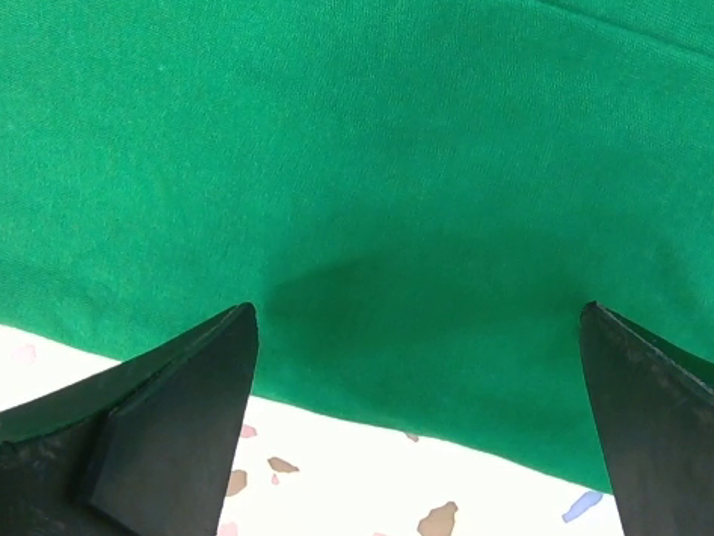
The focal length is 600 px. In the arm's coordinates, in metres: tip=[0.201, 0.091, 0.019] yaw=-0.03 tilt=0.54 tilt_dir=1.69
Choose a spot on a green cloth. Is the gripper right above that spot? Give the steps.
Green cloth: pixel (415, 115)
Spot straight below the gripper: (420, 304)
Offset right in the image ≈ 0.000 m
Offset up in the image ≈ 0.049 m
Image right, in the arm's axes = (cos(yaw), sin(yaw)) = (cos(-0.03), sin(-0.03)) = (1.000, -0.030)
Image up, in the arm's axes = (-sin(yaw), cos(yaw)) = (0.030, 1.000)
Move = offset right × image right + offset up × image up = 0.000 × (1.000, -0.030) + 0.049 × (0.030, 1.000) = (0.001, 0.049) m
New position = tip + move = (0.201, 0.091) + (0.001, 0.049) = (0.202, 0.140) m
Length of the move = √(0.001² + 0.049²) = 0.049 m
Lined up (within 0.02 m)? 0.049 ≥ 0.02, so no
